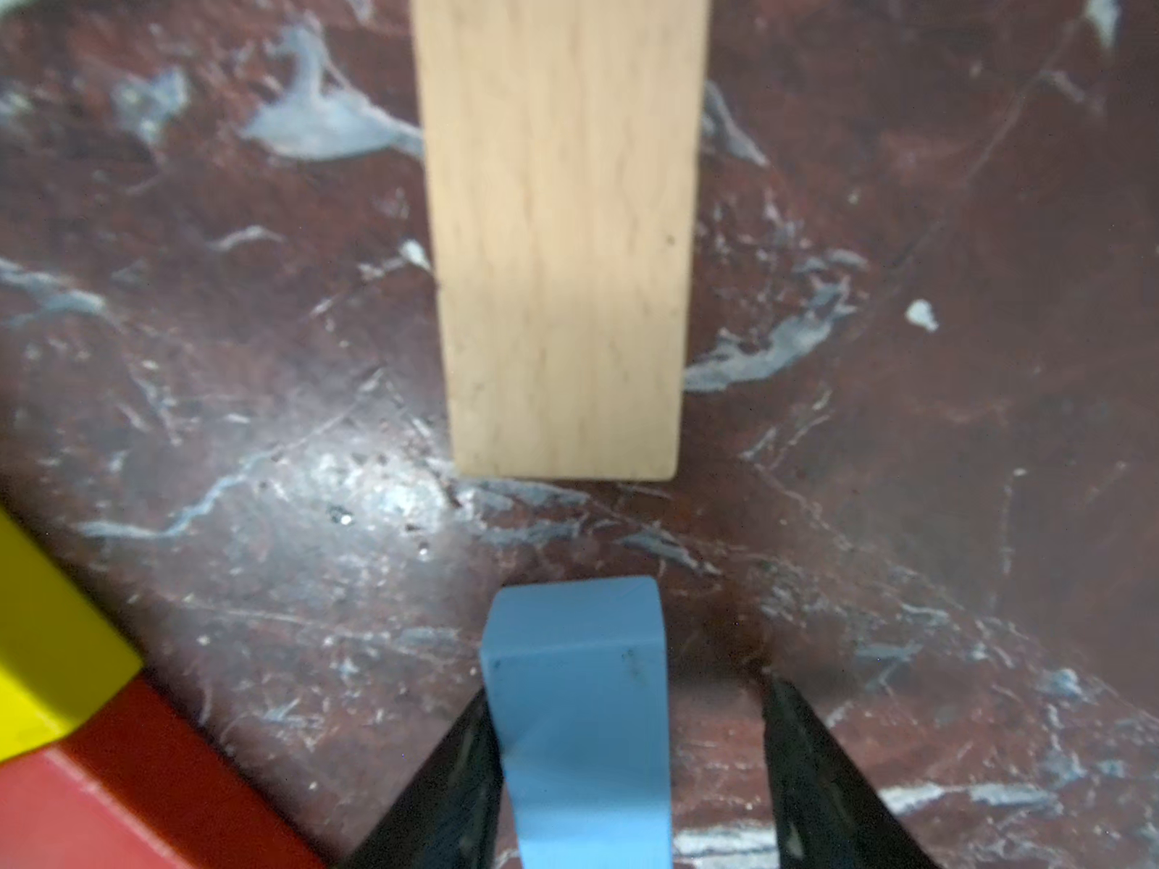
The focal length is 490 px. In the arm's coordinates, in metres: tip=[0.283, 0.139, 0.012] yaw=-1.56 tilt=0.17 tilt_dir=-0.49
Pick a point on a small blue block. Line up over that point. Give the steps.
Small blue block: pixel (576, 723)
Going straight down, the gripper lands at: (636, 705)
Offset right in the picture ≈ -0.011 m
Offset up in the picture ≈ 0.009 m (measured parallel to the ground, though from here the point appears below the landing spot)
Picture right, in the arm's axes = (cos(yaw), sin(yaw)) = (cos(-1.56), sin(-1.56)) = (0.011, -1.000)
Picture up, in the arm's axes = (-sin(yaw), cos(yaw)) = (1.000, 0.011)
Move = offset right · picture right + offset up · picture up = -0.011 · (0.011, -1.000) + 0.009 · (1.000, 0.011) = (0.009, 0.011) m
Goal = tip + move = (0.283, 0.139) + (0.009, 0.011) = (0.292, 0.150) m
Length of the move = √(0.009² + 0.011²) = 0.014 m
Already lined up (within 0.02 m)? 0.014 < 0.02, so yes
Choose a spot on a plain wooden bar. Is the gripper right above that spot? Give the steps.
Plain wooden bar: pixel (558, 224)
Going straight down, the gripper lands at: (636, 705)
Offset right in the picture ≈ -0.011 m
Offset up in the picture ≈ 0.080 m
Picture right, in the arm's axes = (cos(yaw), sin(yaw)) = (cos(-1.56), sin(-1.56)) = (0.011, -1.000)
Picture up, in the arm's axes = (-sin(yaw), cos(yaw)) = (1.000, 0.011)
Move = offset right · picture right + offset up · picture up = -0.011 · (0.011, -1.000) + 0.080 · (1.000, 0.011) = (0.080, 0.012) m
Goal = tip + move = (0.283, 0.139) + (0.080, 0.012) = (0.363, 0.151) m
Length of the move = √(0.080² + 0.012²) = 0.081 m
Lined up (within 0.02 m)? 0.081 ≥ 0.02, so no
